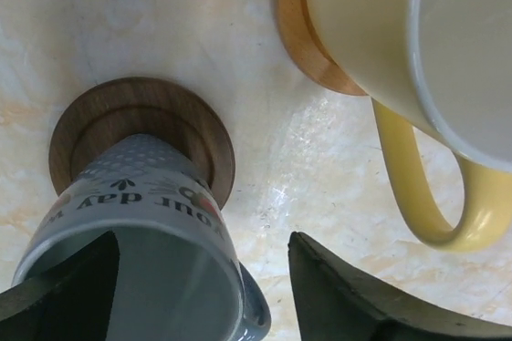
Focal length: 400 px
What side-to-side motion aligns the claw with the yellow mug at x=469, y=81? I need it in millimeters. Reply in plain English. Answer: The side-to-side move that centers the gripper on the yellow mug at x=469, y=81 is 55 mm to the right.
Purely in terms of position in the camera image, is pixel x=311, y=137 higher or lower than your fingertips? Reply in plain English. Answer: Pixel x=311, y=137 is higher in the camera image.
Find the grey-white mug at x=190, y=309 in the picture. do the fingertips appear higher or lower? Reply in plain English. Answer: The fingertips are higher in the picture.
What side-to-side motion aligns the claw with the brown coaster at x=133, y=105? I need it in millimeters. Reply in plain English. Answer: The side-to-side move that centers the gripper on the brown coaster at x=133, y=105 is 32 mm to the left.
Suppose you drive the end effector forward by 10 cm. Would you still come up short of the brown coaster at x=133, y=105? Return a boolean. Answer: false
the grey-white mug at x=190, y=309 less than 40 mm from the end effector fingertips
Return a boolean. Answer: true
